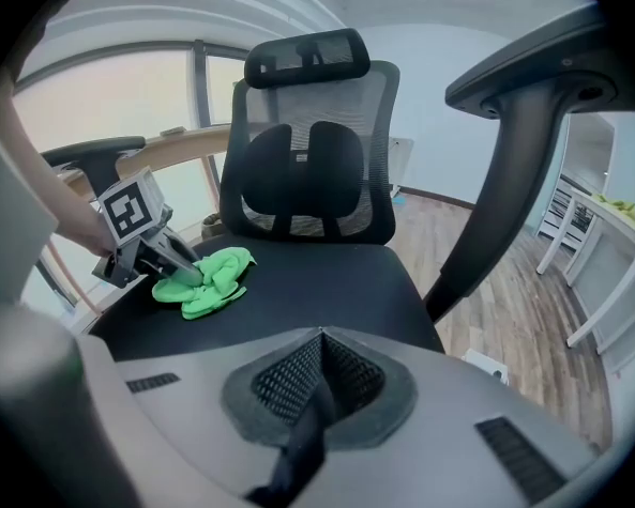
Along the viewing direction, how far away is point <271, 256>?
Answer: 34.2 cm
Now find how far point <181, 222> is from point <271, 256>.
Answer: 156.8 cm
If you measured straight from point <448, 181> to point <395, 205> with a ruler, what would you get?
Answer: 90.2 cm
how far away is point <395, 205> from the camera in this shot
Answer: 166.7 cm
